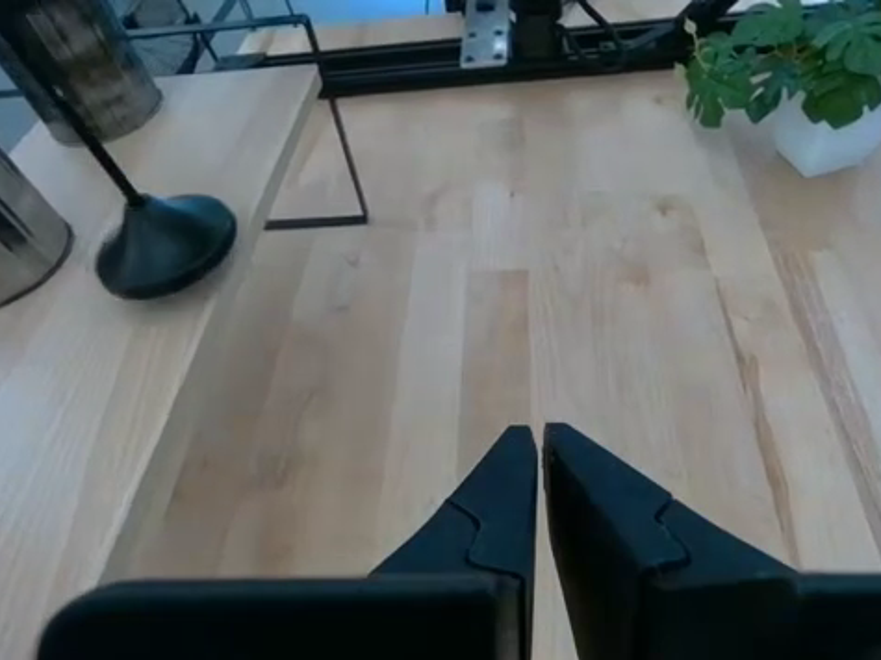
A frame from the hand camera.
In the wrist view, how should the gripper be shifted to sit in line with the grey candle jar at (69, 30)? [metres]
0.245 m left; 0.106 m up.
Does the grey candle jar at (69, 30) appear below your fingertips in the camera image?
No.
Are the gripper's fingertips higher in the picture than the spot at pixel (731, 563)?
Yes.
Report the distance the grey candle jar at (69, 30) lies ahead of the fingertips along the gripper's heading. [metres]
~0.284 m.
